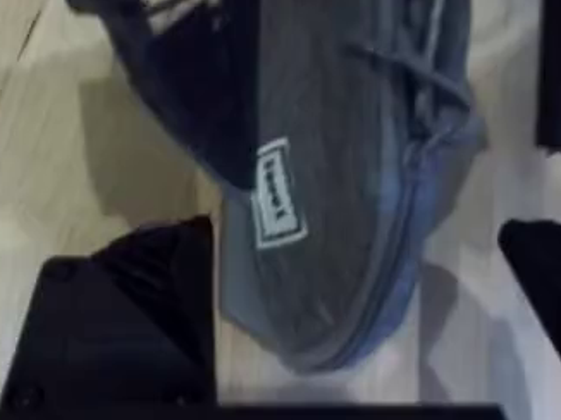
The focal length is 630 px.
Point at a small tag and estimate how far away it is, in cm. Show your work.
Position in the image: (281, 222)
Edge pixels: (262, 146), (283, 245)
Apparent size = sqrt((283 - 262)^2 + (245 - 146)^2) = 101 px
Actual size ≈ 3.7 cm
Distance = focal length * actual size / apparent size = 630 * 3.7 / 101 = 23.1 cm
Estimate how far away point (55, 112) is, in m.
0.280
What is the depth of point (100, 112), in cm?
28.2
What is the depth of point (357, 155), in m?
0.191
